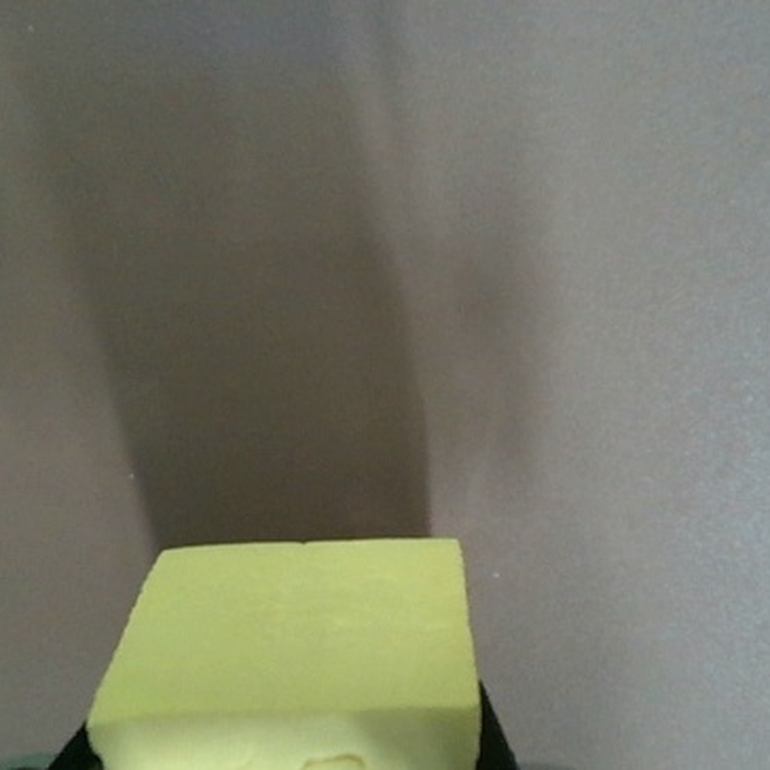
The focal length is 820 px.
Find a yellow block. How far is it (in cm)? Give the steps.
Pixel: (284, 720)
Edges: (89, 735), (477, 735)
Span in the image = 477 - 89 = 388 px
Real span ≈ 5.6 cm
Depth = focal length * real span / span in the image = 820 * 5.6 / 388 = 11.8 cm
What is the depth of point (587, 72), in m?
0.158
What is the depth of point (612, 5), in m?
0.153
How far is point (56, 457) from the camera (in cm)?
21.7
